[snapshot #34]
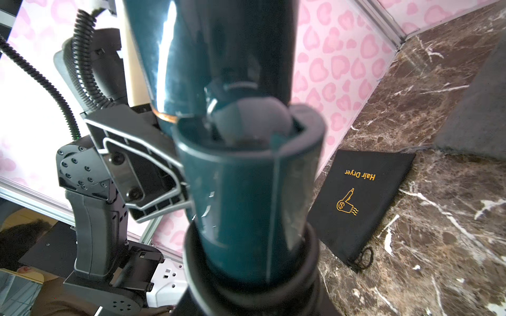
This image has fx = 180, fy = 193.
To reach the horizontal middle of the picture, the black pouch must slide left.
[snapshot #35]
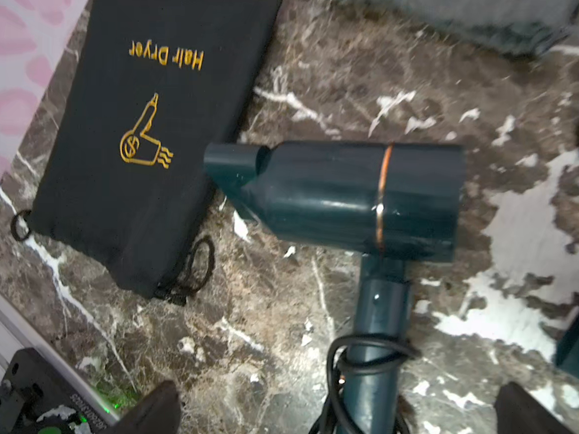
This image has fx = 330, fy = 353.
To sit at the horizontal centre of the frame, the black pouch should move right.
